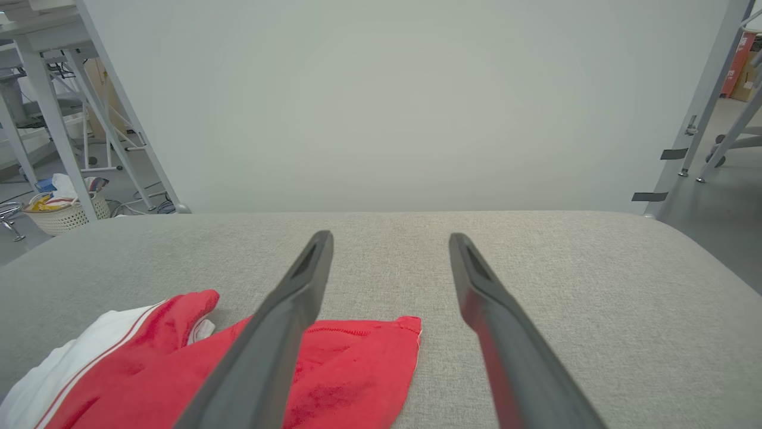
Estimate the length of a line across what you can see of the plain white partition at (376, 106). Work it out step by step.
Physical size ≈ 117.1 cm
Edge pixels: (133, 106), (689, 106)
Apparent size = 689 - 133 = 556 px
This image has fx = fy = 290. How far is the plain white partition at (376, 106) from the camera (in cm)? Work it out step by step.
Distance = focal length * physical size / apparent size = 290 * 117.1 / 556 = 61.1 cm
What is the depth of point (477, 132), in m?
0.584
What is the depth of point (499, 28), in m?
0.485
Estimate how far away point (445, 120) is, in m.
0.581
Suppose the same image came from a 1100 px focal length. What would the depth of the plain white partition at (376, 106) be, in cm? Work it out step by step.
Distance = focal length * physical size / apparent size = 1100 * 117.1 / 556 = 231.7 cm
